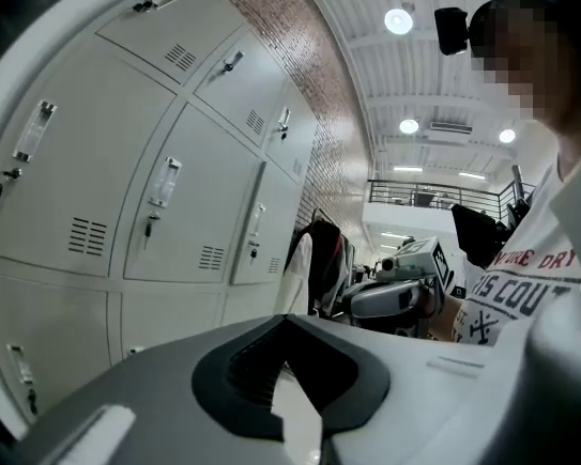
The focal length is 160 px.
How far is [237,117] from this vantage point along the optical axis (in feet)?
1.332

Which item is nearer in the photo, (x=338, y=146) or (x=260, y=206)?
(x=260, y=206)

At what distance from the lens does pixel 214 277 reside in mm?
419

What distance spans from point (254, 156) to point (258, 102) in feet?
0.658

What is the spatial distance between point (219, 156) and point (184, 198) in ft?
0.489

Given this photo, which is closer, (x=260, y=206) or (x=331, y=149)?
(x=260, y=206)

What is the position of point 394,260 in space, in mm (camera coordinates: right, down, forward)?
(157, 40, 220)

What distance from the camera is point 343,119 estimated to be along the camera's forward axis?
8.577ft

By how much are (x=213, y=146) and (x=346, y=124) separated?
324.9 centimetres

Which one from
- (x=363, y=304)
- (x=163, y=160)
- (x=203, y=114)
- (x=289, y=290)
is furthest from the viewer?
(x=289, y=290)

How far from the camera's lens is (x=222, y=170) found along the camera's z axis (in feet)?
1.311

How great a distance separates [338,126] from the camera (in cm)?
237.7

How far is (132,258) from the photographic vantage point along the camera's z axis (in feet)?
0.781

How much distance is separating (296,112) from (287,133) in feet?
0.491

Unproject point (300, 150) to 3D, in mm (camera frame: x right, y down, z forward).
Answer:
(48, -387, 716)

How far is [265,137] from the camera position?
519 millimetres

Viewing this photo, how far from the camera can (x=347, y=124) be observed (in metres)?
2.778

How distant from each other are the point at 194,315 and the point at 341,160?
2948 millimetres

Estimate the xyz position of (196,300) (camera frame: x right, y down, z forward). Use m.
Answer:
(-0.253, 0.184, 0.373)

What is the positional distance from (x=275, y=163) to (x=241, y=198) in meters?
0.214

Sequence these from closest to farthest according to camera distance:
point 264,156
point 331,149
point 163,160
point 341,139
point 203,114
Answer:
point 163,160, point 203,114, point 264,156, point 331,149, point 341,139

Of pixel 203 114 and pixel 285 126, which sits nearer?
pixel 203 114

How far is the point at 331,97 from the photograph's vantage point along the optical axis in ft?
6.769
